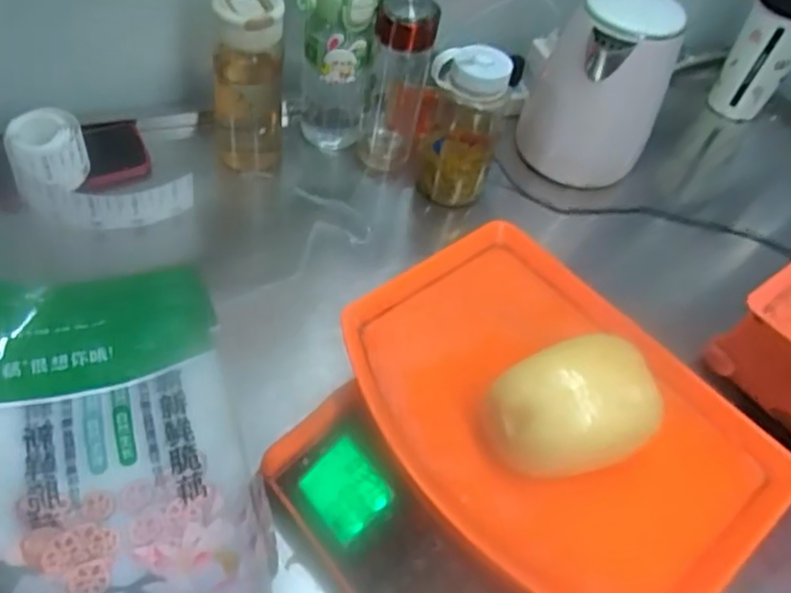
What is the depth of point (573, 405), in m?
0.40
